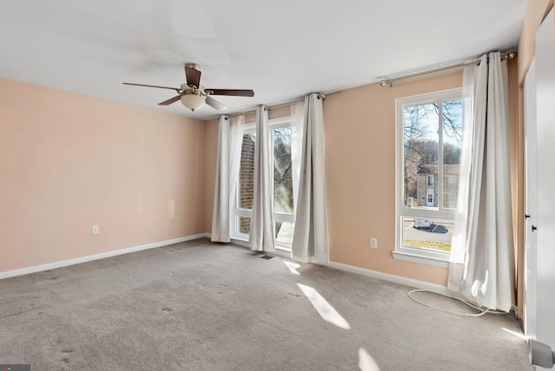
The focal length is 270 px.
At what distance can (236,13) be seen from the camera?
203cm

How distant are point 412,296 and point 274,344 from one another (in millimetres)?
1684

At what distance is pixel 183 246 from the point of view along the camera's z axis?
196 inches

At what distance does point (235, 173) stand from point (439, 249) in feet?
11.2

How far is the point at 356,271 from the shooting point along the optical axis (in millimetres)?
3680

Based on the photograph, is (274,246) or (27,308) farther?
(274,246)

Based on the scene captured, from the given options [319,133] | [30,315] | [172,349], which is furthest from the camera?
[319,133]

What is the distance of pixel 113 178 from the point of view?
4353 millimetres

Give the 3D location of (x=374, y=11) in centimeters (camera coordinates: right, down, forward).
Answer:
(71, -129, 200)

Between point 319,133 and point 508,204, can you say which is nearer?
point 508,204

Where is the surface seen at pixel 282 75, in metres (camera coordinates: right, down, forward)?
(0.06, -1.32, 3.27)

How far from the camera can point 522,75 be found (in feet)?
7.58

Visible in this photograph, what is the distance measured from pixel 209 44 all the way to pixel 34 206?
320 centimetres

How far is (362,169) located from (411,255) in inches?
46.3

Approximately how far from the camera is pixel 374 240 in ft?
11.6

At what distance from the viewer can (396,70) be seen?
10.1 feet

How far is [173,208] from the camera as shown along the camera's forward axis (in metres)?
5.21

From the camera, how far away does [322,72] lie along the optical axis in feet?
10.4

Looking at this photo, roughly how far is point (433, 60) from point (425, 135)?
32.9 inches

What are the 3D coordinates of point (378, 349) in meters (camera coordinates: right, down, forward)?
(0.75, 1.20, 2.06)

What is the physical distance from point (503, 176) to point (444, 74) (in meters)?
1.26

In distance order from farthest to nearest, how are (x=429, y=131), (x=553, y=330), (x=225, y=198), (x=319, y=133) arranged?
(x=225, y=198), (x=319, y=133), (x=429, y=131), (x=553, y=330)

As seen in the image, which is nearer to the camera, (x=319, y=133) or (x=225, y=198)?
(x=319, y=133)
